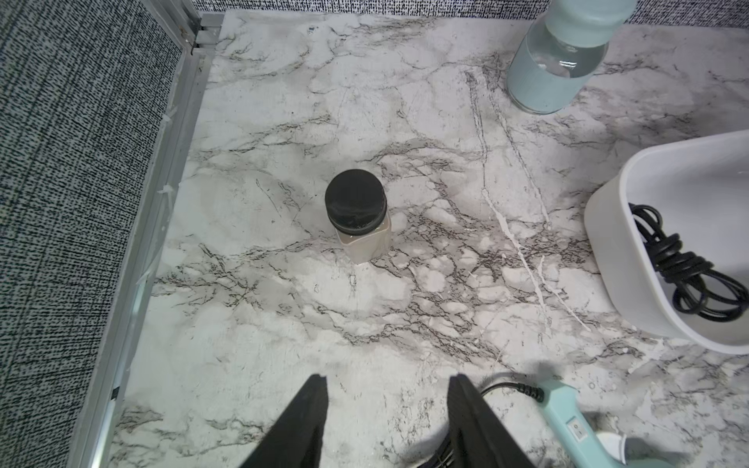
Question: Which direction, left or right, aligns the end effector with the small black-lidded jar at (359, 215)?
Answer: left

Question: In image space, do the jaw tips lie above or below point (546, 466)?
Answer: above

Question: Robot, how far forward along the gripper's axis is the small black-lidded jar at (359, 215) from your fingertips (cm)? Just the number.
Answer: 10.1

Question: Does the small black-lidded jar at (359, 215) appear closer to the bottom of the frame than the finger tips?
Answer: no

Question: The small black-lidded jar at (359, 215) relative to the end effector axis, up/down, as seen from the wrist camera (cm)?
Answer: up 2.2

